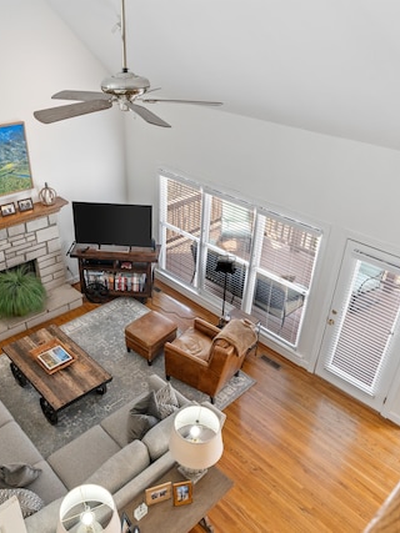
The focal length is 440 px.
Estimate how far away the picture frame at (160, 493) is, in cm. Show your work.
Opposite edges: (144, 498), (172, 489)
True size ~ 21.2 cm
Size in the image = sqrt((172 - 144)**2 + (498 - 489)**2) = 29 px
Distance from the camera = focal length * true size / size in the image = 440 * 21.2 / 29 = 321.7 cm
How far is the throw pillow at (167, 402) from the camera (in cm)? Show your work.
Opposite edges: (162, 381), (172, 414)
True size ~ 30.7 cm
Size in the image = sqrt((172 - 162)**2 + (414 - 381)**2) = 34 px
Distance from the camera = focal length * true size / size in the image = 440 * 30.7 / 34 = 397.3 cm
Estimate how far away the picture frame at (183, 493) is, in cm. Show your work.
Opposite edges: (182, 481), (182, 505)
True size ~ 17.9 cm
Size in the image = 505 - 481 = 24 px
Distance from the camera = focal length * true size / size in the image = 440 * 17.9 / 24 = 328.2 cm
